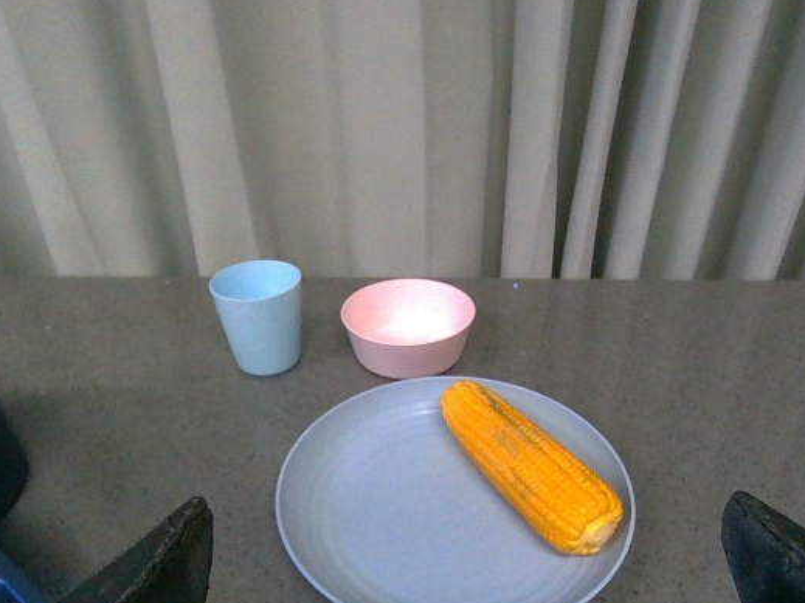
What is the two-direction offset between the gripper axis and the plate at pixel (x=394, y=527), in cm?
left: 2.1 cm; down: 21.4 cm
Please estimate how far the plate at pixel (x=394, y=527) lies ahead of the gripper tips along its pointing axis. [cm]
21.7 cm
